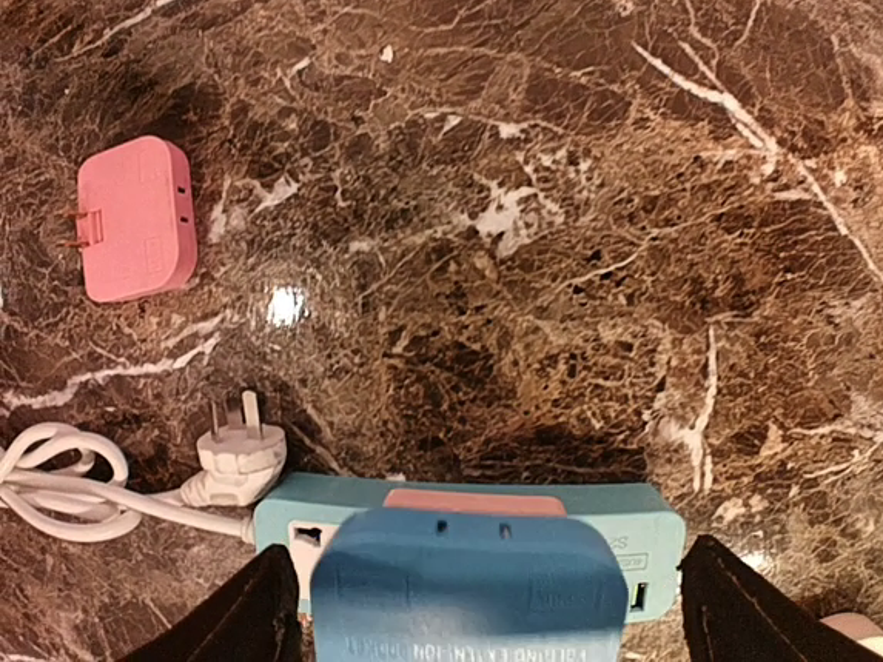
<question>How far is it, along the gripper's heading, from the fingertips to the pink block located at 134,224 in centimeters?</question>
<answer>~11.5 centimetres</answer>
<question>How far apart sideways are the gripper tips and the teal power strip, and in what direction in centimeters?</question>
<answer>Left 6.7 centimetres</answer>
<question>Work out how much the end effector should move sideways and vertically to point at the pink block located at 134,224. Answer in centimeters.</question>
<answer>Left 14.3 centimetres, up 3.9 centimetres</answer>
